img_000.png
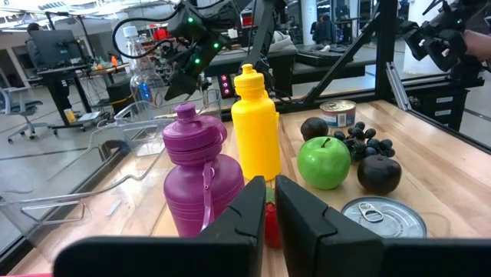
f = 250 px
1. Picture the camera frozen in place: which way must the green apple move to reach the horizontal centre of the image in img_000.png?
left
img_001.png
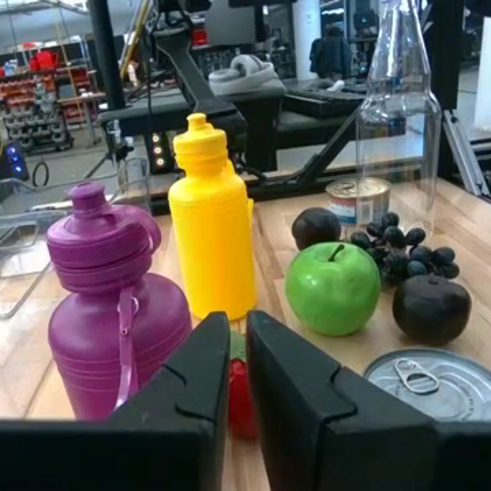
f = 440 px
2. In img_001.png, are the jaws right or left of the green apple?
left
